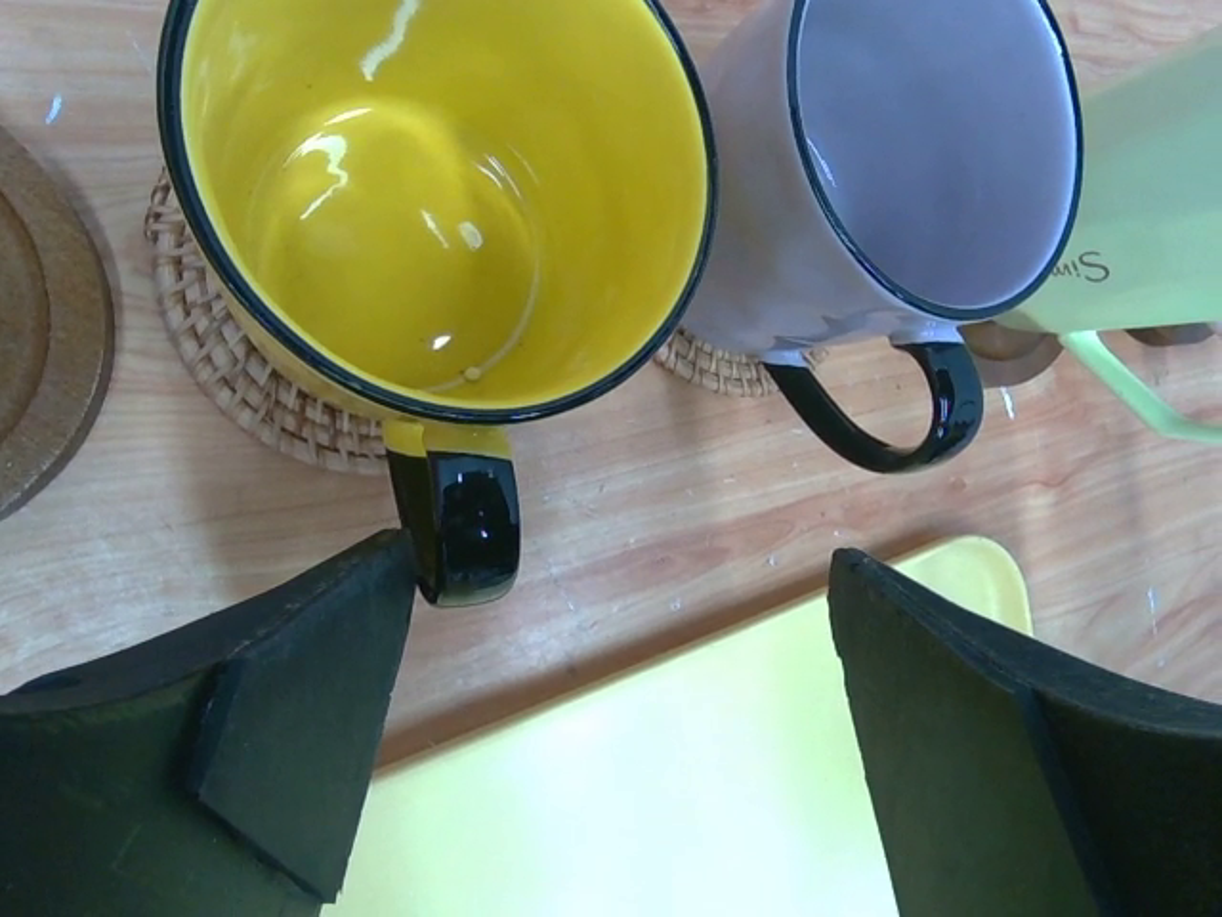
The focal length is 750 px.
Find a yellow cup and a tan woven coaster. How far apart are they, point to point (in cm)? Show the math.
Yellow cup: pixel (447, 201), depth: about 19.6 cm
Tan woven coaster: pixel (281, 415), depth: about 18.5 cm
Difference in the image plane: about 6.9 cm
Depth difference = 19.6 - 18.5 = 1.1 cm
Straight-line distance = sqrt(difference in the image plane^2 + depth difference^2) = sqrt(6.9^2 + 1.1^2) = 7.0 cm
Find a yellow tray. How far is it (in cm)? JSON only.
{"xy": [694, 784], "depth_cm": 24.2}
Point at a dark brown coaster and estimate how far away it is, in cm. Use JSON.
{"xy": [58, 319], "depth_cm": 16.0}
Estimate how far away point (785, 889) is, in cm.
25.8
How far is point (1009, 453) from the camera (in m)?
0.31
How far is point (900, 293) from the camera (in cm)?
15.2
